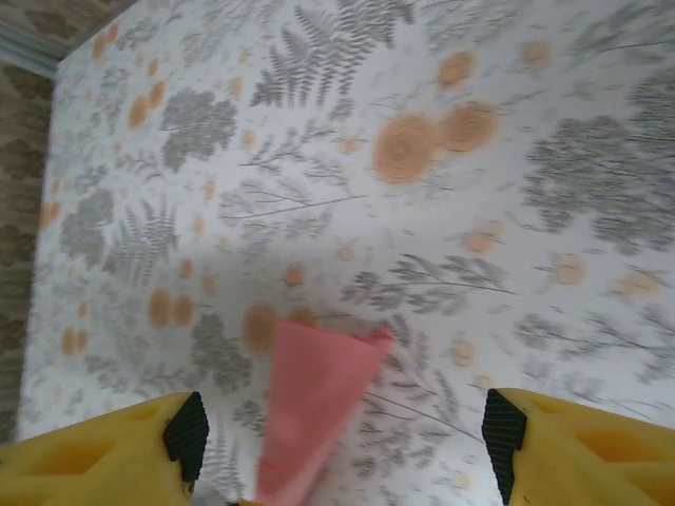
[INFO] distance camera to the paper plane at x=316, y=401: 10.6 in
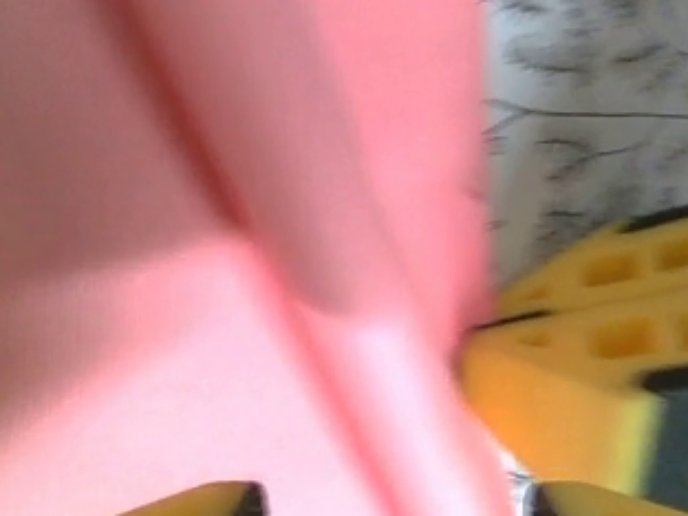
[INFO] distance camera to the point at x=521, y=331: 5.8 in
